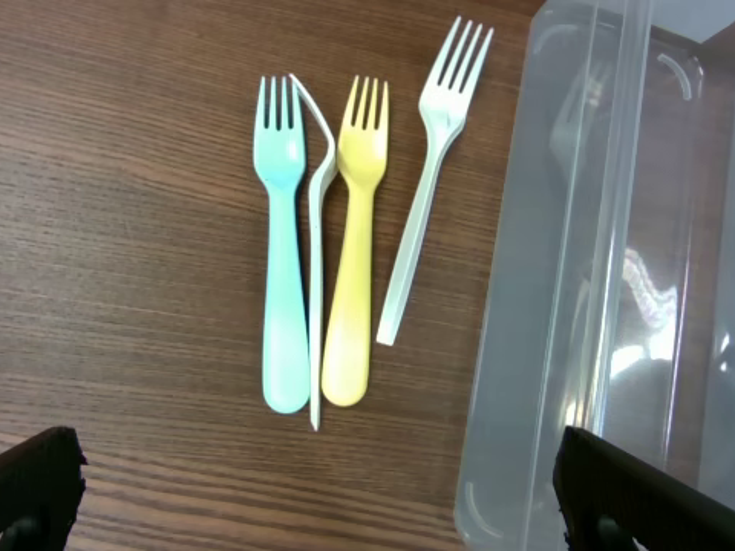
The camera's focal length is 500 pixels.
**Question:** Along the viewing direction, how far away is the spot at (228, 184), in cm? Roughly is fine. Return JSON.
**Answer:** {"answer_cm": 24}

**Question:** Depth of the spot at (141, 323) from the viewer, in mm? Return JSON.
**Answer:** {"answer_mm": 218}

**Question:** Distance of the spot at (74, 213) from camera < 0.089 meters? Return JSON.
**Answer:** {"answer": false}

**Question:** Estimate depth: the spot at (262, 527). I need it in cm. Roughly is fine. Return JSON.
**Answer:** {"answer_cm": 22}

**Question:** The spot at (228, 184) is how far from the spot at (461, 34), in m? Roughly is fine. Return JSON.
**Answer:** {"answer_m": 0.15}

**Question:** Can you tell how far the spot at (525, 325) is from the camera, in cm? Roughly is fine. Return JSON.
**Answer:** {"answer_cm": 27}

